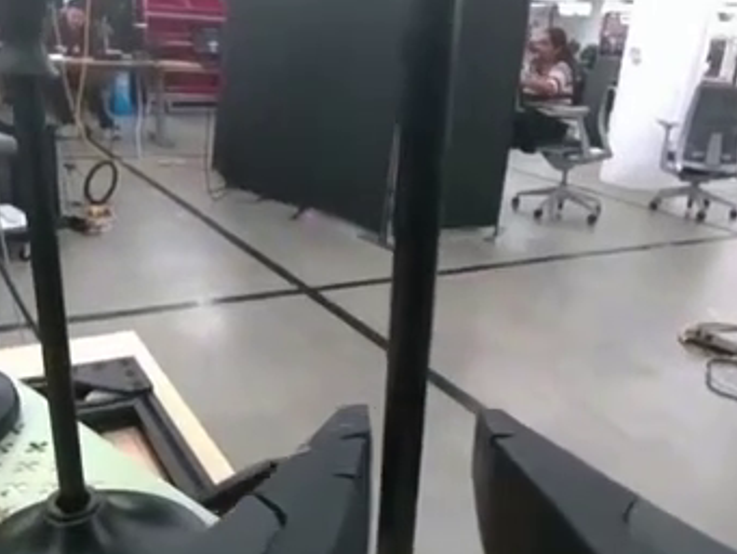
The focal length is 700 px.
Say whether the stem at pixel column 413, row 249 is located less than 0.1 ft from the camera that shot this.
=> No.
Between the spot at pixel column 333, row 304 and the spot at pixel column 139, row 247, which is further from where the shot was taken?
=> The spot at pixel column 139, row 247.
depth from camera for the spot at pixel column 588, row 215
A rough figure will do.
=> 17 ft.
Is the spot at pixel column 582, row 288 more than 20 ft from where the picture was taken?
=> No.
